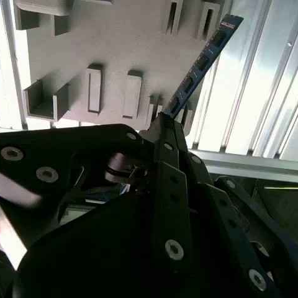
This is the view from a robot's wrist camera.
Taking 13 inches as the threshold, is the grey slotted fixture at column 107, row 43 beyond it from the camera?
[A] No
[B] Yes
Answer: A
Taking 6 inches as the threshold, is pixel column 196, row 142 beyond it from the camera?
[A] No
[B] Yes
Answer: B
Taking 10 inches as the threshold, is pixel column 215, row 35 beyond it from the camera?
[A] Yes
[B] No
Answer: B
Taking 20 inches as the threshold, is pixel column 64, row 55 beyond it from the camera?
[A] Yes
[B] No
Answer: B
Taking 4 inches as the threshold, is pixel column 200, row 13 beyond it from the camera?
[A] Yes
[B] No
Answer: A
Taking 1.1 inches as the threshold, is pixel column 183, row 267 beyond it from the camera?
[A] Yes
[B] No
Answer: A
